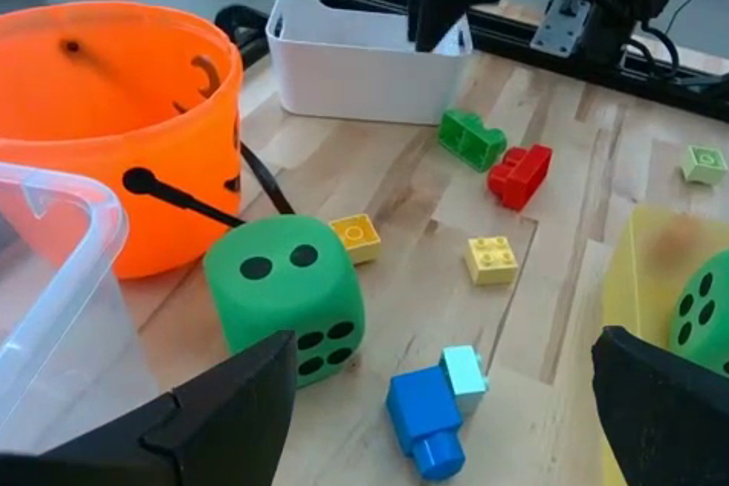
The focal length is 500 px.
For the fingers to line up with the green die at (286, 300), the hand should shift 6.9 centimeters left.
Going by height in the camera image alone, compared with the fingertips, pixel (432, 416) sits lower.
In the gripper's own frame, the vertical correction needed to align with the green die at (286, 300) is 5.3 centimeters down.
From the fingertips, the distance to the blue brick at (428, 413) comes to 18.4 centimeters.
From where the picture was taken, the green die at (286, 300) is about 26.3 centimeters away.
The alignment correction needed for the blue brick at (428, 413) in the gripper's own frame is 0.7 centimeters right and 12.1 centimeters down.
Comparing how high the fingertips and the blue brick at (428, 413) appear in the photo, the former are higher.
